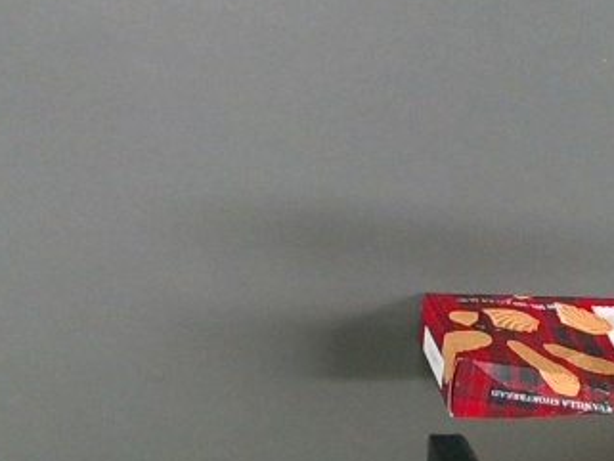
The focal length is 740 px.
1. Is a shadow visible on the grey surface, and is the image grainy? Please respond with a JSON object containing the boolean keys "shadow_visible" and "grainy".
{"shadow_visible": true, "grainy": true}
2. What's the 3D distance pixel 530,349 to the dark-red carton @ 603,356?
5.2 cm
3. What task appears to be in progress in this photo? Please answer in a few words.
Possibly approaching a box to grasp it
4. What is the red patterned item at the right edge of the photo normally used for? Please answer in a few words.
Packaging shortbread biscuits
